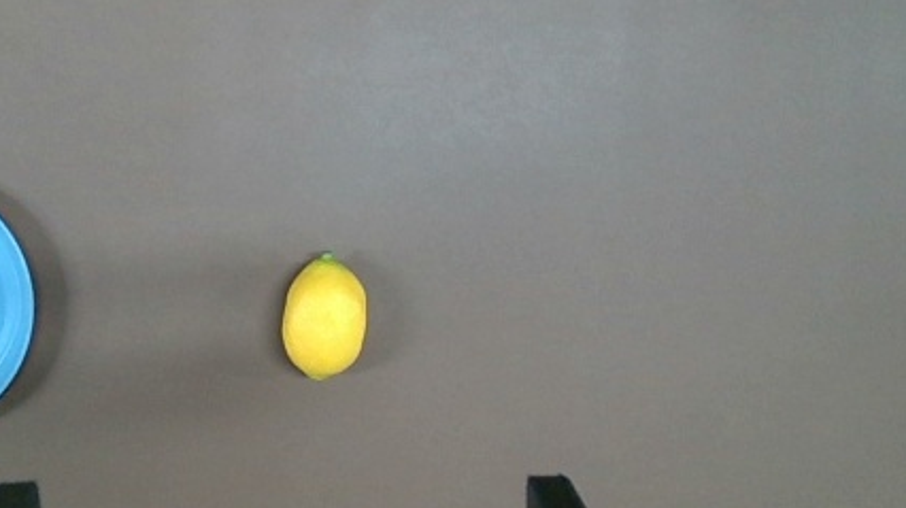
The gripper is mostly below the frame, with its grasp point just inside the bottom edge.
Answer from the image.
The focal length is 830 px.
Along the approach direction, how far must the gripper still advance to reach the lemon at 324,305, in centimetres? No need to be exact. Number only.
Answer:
41
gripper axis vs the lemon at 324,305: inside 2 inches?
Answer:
No.
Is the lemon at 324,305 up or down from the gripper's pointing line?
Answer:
down
